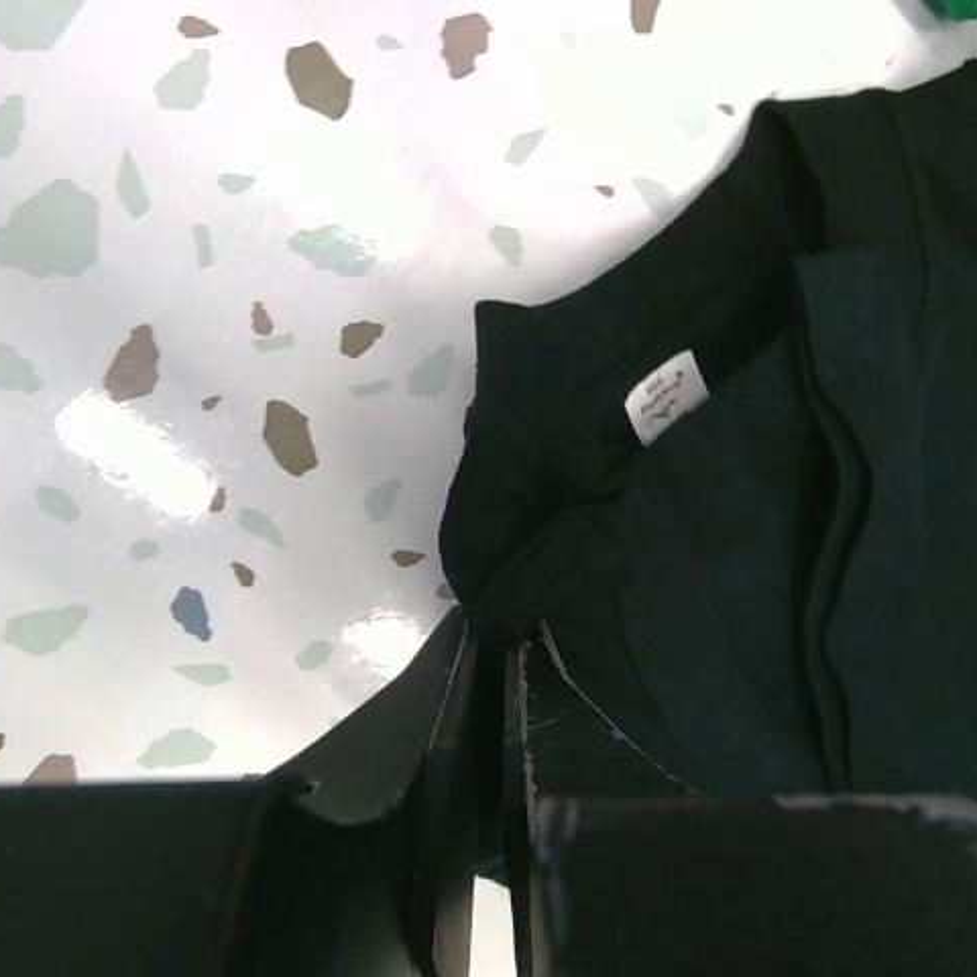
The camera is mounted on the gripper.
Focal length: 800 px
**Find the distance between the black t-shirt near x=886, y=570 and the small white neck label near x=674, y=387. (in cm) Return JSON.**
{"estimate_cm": 9.4}

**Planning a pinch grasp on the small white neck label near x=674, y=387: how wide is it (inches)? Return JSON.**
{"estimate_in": 0.6}

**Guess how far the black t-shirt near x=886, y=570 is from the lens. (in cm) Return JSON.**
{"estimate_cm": 25.1}

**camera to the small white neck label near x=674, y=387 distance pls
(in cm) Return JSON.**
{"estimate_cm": 22.5}

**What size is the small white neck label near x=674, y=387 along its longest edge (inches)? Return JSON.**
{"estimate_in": 1.0}

